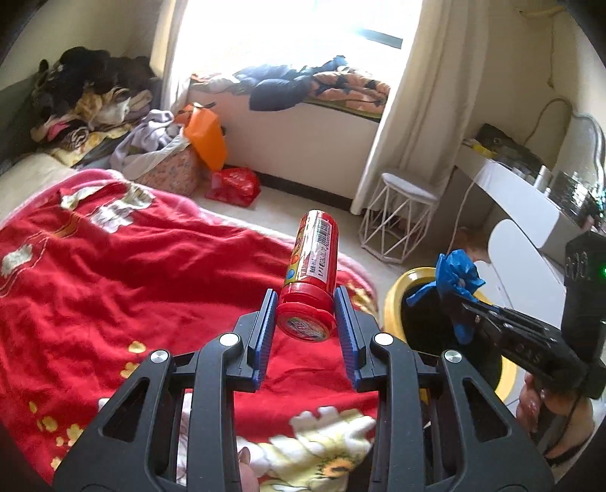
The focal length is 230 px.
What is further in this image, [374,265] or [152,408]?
[374,265]

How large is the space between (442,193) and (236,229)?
1359mm

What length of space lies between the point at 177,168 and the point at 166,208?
40.71 inches

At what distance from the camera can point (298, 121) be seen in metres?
1.341

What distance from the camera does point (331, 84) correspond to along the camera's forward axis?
1173 millimetres

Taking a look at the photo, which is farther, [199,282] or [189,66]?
[189,66]

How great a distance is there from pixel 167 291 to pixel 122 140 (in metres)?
1.492

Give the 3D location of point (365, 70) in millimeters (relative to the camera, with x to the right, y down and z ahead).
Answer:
(401, -1099, 1170)

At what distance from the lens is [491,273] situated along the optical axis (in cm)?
62.8

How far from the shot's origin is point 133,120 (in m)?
1.136

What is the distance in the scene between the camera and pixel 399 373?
0.058 m

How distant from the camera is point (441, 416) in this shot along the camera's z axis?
0.151ft

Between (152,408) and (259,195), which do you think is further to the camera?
(259,195)

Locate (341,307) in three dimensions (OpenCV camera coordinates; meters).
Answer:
(0.017, 0.029, 0.098)

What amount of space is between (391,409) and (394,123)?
1263 mm

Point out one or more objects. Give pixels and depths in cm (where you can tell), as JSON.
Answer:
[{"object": "red bag", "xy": [235, 186], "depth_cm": 137.8}, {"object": "white desk", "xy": [523, 197]}, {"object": "white wire stool", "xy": [402, 216]}, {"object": "red floral blanket", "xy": [114, 284], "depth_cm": 22.2}, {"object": "orange bag", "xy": [206, 136], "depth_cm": 123.0}, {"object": "red cylindrical tube", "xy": [313, 271], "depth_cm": 11.9}]

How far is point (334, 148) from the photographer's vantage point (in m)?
1.389

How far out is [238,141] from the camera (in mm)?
1504
